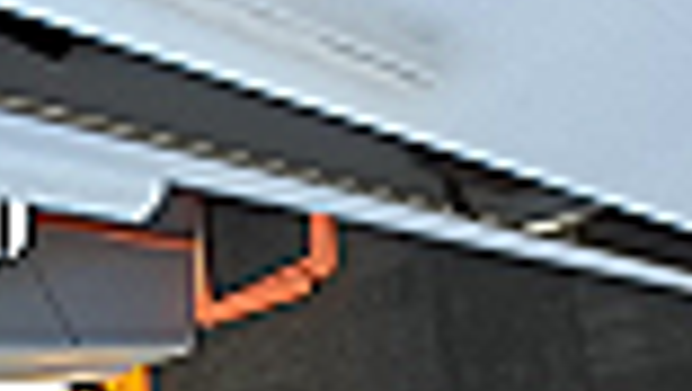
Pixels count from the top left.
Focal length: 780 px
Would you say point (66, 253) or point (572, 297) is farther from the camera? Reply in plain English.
Of point (66, 253) and point (572, 297), the one with the larger depth is point (66, 253).
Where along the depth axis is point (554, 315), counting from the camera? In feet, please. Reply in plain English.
The depth of point (554, 315) is 4.0 ft.
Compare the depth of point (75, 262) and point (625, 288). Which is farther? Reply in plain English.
Out of point (75, 262) and point (625, 288), the one further from the camera is point (75, 262).
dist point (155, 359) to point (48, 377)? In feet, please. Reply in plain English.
As the crow flies, point (155, 359) to point (48, 377) is 0.9 ft.
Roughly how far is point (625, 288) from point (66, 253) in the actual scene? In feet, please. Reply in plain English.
Point (66, 253) lies at a distance from point (625, 288) of about 3.8 ft.
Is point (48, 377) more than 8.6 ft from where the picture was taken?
nope
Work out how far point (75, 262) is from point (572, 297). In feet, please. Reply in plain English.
Between point (75, 262) and point (572, 297), the distance is 3.5 ft.
